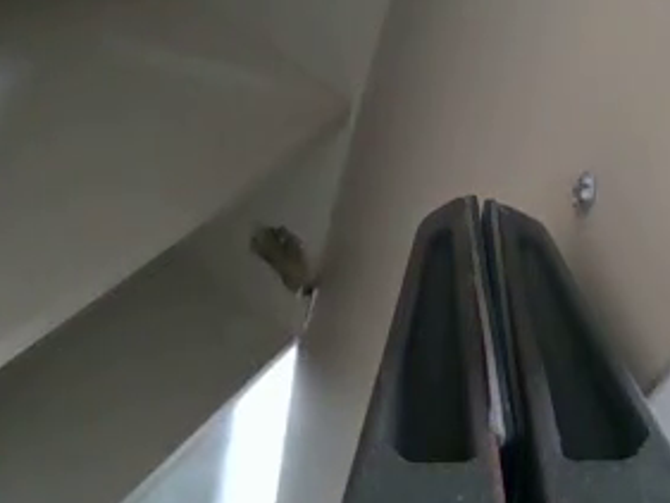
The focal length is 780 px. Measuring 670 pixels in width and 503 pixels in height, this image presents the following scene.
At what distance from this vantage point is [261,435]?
0.832 meters

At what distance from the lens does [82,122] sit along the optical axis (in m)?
0.491

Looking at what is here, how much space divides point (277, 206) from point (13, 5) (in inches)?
9.40

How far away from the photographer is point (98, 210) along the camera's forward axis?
44.9 centimetres

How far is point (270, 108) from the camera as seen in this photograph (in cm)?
54.2

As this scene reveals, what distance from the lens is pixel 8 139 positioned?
46.8 cm

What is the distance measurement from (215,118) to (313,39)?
0.295 feet

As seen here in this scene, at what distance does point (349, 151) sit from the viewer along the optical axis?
573 millimetres

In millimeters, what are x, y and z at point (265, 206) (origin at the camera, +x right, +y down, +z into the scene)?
(-56, -38, 669)

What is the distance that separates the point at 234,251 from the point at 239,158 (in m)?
0.237

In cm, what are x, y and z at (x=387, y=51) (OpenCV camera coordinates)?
(3.4, -12.6, 49.0)

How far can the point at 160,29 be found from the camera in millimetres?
569

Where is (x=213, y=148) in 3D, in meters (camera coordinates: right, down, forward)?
(-0.075, -0.065, 0.503)

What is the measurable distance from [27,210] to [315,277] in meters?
0.283

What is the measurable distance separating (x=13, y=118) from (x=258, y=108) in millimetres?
150

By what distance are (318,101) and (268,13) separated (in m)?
0.071

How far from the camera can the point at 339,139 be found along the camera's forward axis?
0.578 m

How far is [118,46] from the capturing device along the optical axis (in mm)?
547
